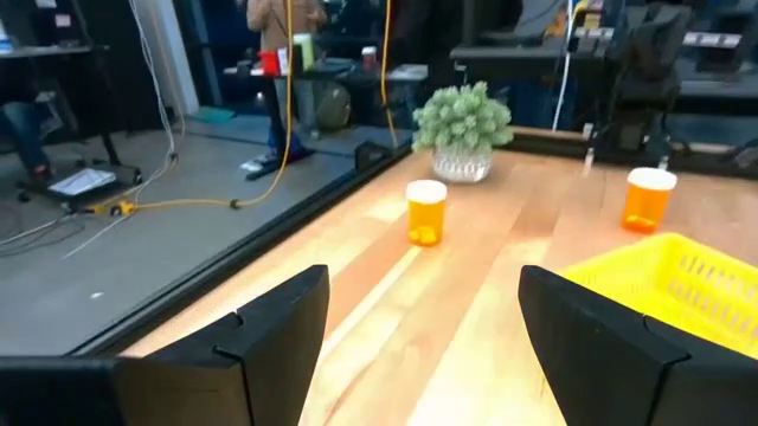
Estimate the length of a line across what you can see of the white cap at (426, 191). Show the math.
True span: about 4.4 cm
Edge pixels: (406, 191), (447, 191)
Span in pixels = 447 - 406 = 41 px
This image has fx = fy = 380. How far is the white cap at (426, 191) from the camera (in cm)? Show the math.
Distance from the camera = focal length * true span / span in pixels = 380 * 4.4 / 41 = 40.8 cm
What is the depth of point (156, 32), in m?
3.844
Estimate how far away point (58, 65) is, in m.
2.984
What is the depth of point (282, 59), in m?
2.296
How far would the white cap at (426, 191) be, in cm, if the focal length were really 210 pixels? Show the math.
Distance from the camera = focal length * true span / span in pixels = 210 * 4.4 / 41 = 22.5 cm
